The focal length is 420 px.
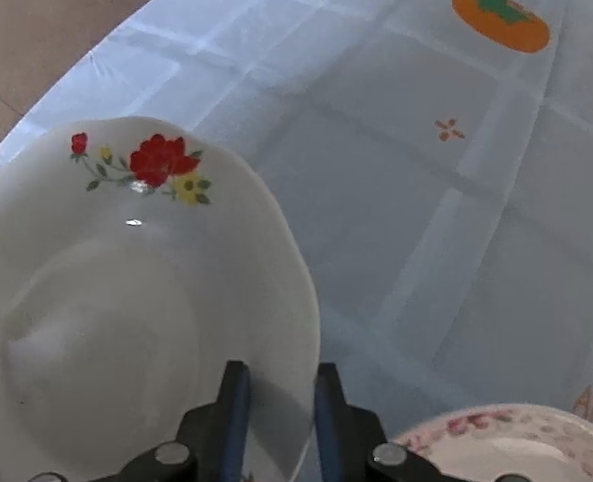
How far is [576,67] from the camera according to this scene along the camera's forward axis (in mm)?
267

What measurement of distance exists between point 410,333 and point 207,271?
10.3cm

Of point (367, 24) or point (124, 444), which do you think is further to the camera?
point (367, 24)

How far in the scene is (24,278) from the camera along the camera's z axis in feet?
0.51

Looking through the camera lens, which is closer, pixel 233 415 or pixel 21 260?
pixel 233 415

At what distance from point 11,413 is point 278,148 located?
0.20 m

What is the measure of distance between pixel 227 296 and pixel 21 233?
98mm

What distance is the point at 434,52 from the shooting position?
271 mm

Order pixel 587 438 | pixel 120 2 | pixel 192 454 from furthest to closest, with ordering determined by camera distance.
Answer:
1. pixel 120 2
2. pixel 587 438
3. pixel 192 454

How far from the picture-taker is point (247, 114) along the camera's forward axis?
253 millimetres

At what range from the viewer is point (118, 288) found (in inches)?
6.05

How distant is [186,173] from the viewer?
0.469 feet

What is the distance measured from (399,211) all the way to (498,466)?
0.446 feet

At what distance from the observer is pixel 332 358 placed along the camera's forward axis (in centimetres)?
18.8

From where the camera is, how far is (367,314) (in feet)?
0.64

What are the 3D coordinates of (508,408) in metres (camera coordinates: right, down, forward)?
(0.079, 0.060, 0.131)

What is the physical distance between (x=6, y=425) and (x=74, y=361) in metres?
0.04

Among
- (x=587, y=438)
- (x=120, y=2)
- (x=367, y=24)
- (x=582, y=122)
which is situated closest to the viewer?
(x=587, y=438)

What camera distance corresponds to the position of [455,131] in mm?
239

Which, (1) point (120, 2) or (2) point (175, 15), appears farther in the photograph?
(1) point (120, 2)

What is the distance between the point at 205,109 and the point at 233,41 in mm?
73

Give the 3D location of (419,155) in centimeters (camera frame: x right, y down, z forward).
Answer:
(7.2, -5.0, 23.2)

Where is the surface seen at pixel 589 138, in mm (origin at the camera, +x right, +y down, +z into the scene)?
(207, -76, 235)
